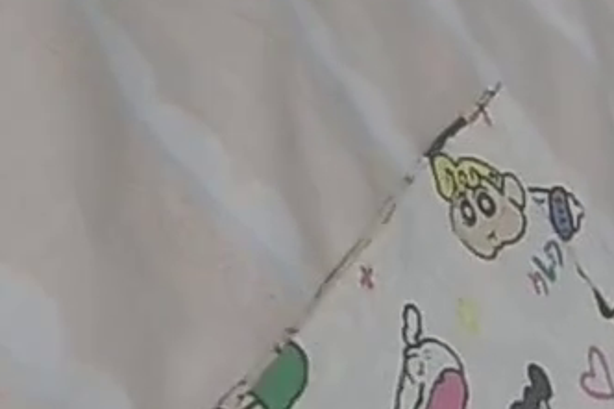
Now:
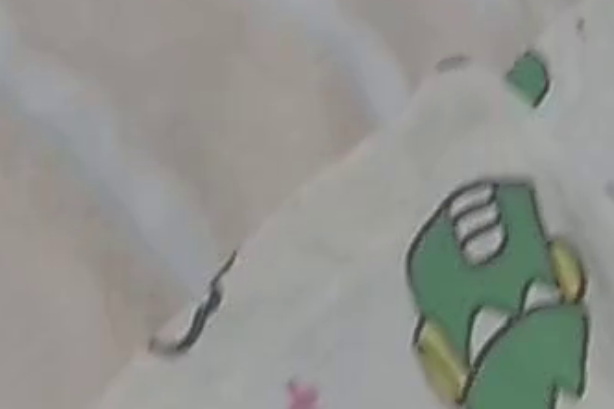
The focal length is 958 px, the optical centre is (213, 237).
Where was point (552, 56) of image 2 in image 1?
[316, 342]
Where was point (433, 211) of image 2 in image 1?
out of view
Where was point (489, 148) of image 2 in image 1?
out of view
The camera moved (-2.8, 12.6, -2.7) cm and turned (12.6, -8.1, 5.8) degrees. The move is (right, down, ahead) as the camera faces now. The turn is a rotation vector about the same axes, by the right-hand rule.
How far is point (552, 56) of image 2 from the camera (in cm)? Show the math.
Same point in image 1: (316, 342)
Lens distortion: too large to triangulate
Depth by eye ≈ 25.9 cm
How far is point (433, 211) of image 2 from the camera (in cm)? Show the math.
Same point in image 1: out of view, so can't triangulate
Depth by eye ≈ 18.4 cm
